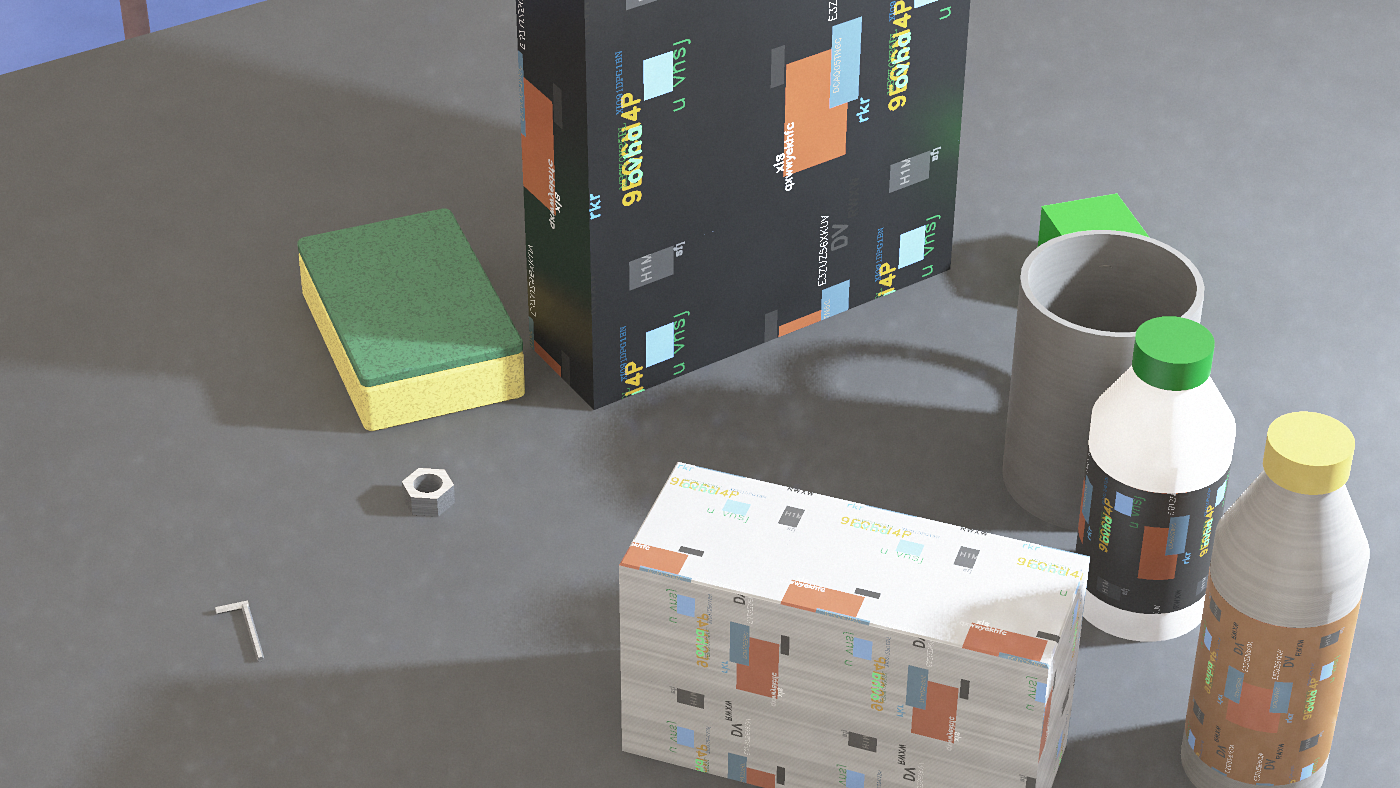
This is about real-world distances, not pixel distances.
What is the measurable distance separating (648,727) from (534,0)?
0.305 meters

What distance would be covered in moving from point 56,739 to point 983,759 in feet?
1.168

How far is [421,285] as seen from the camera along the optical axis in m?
1.250

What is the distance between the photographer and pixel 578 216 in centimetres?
117.4

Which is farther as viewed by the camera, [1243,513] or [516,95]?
[516,95]

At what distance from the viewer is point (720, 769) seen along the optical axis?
1051 millimetres

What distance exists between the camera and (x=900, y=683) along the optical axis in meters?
0.992

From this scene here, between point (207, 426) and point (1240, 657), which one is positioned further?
point (207, 426)

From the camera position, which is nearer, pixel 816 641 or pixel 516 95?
pixel 816 641

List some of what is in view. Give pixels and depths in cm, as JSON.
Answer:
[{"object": "hex key", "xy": [248, 622], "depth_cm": 111.6}, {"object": "box", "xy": [842, 642], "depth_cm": 99.0}]

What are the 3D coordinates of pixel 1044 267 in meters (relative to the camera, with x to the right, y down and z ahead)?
(0.144, -0.053, 1.157)

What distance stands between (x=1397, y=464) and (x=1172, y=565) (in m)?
0.167

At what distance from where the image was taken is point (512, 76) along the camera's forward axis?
57.08 inches

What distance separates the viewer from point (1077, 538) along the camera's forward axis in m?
1.119

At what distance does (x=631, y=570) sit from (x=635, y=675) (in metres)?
0.052

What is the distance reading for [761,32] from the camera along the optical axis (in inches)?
45.81

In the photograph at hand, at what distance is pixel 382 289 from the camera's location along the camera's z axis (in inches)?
49.10

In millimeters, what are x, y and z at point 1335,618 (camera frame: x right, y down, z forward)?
(225, 80, 984)
